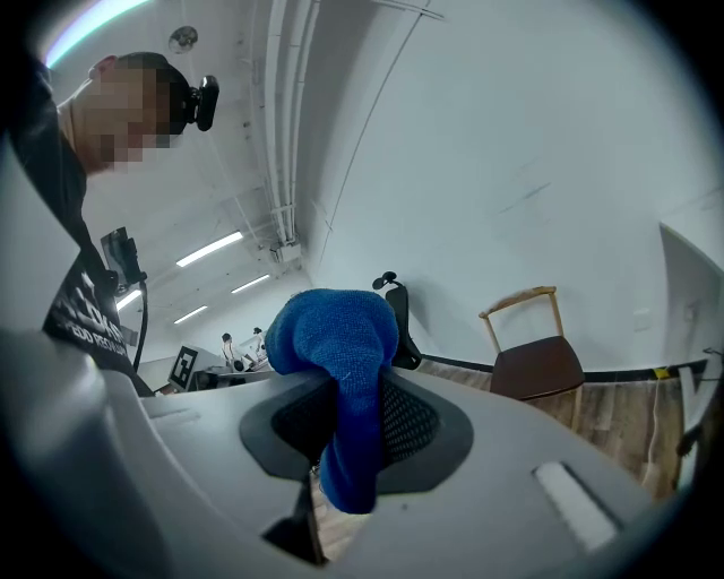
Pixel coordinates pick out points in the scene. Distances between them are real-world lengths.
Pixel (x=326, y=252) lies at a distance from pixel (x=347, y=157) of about 174 centimetres.
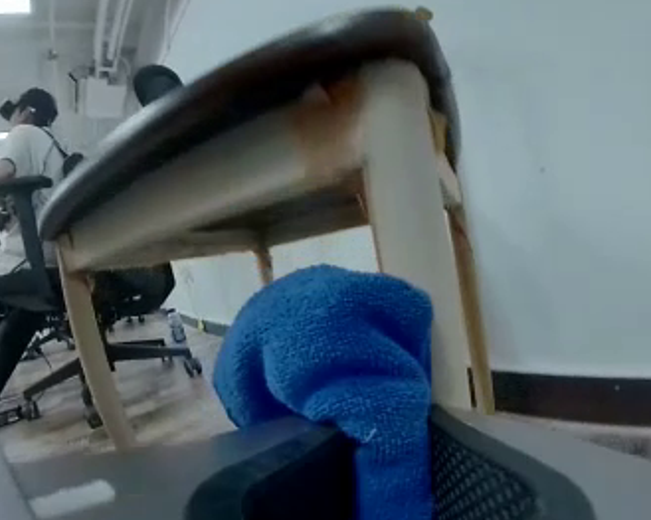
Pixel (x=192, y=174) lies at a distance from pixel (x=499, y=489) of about 17 centimetres.
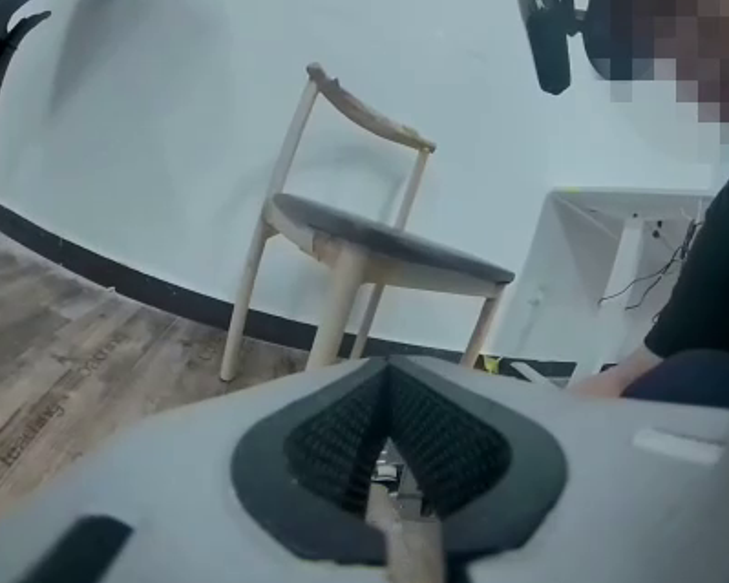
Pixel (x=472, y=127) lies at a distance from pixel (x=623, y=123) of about 101 centimetres.
